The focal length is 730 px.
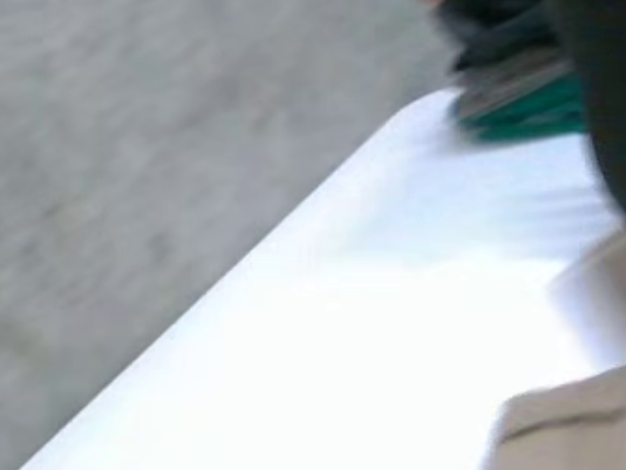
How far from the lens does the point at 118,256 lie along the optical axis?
2.384 feet

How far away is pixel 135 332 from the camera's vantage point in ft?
2.397

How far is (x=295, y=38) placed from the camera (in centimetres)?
91.1

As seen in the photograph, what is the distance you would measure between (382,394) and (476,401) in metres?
0.064

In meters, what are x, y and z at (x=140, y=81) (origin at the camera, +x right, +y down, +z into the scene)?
(-0.185, -0.165, 0.760)

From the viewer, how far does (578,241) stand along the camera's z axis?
1.566ft

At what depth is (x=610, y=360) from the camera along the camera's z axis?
0.371 metres

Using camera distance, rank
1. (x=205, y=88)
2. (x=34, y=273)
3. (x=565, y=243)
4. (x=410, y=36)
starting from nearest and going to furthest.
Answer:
(x=565, y=243) < (x=34, y=273) < (x=205, y=88) < (x=410, y=36)

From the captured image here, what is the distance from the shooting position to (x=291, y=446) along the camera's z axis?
0.445m

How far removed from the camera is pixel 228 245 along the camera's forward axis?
81.5 cm

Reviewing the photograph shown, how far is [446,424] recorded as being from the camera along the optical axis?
15.46 inches

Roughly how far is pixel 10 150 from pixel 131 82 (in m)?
0.154

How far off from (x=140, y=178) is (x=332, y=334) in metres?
0.315

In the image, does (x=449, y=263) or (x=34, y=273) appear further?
(x=34, y=273)

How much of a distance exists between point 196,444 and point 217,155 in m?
0.388

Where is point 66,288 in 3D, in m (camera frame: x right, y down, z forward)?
(-0.237, 0.051, 0.687)

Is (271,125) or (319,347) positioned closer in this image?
(319,347)

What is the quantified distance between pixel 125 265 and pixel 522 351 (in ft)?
1.439

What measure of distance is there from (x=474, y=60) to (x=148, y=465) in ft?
1.441

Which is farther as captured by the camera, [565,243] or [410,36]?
[410,36]

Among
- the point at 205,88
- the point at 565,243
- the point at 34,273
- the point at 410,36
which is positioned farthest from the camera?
the point at 410,36

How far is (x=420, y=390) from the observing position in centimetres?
42.8

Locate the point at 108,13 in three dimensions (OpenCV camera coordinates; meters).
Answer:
(-0.216, -0.235, 0.741)
